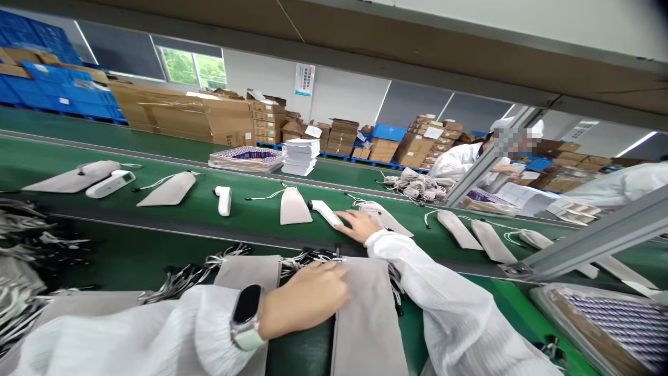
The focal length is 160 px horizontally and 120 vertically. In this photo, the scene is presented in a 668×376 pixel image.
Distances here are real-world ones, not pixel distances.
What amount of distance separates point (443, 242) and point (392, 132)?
2.961m

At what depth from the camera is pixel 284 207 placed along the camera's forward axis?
0.457 metres

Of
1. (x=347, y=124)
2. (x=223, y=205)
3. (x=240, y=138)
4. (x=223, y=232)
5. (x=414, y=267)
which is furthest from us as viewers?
(x=347, y=124)

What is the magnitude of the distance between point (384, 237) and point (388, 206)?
0.306 metres

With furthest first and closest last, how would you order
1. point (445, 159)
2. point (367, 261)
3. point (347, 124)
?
point (347, 124) > point (445, 159) > point (367, 261)

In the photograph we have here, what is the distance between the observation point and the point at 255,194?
0.527 metres

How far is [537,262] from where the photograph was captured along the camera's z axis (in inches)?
13.76

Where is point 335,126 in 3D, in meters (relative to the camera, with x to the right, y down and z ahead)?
(0.041, -1.457, 2.971)

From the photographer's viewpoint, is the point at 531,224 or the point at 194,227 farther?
the point at 531,224

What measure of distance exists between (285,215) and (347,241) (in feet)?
0.592

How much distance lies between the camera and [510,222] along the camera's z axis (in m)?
0.628

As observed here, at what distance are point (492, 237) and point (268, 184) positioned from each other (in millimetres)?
750

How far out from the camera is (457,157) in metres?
0.928

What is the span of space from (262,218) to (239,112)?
1.174m

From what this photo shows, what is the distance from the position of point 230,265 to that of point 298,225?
0.183 metres

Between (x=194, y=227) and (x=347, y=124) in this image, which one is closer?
(x=194, y=227)

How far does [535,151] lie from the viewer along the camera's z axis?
123.76 inches

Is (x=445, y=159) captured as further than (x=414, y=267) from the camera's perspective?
Yes

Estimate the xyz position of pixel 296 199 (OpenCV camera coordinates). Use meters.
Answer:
(-0.109, 0.044, 0.485)

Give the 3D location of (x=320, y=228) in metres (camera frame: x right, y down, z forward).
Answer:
(-0.034, 0.136, 0.412)

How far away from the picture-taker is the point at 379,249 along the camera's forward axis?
290mm

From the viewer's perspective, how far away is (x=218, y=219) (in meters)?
0.401

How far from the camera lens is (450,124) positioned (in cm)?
284.1
